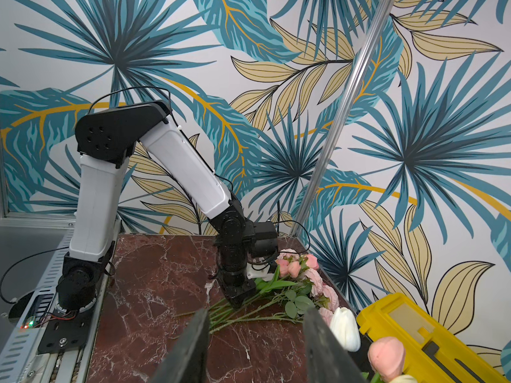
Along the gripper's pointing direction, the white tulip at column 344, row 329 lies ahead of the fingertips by ten centimetres.
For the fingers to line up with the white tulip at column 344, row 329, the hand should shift ten centimetres to the right.
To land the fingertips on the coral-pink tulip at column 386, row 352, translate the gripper fourteen centimetres to the right, seventeen centimetres down and eight centimetres forward.
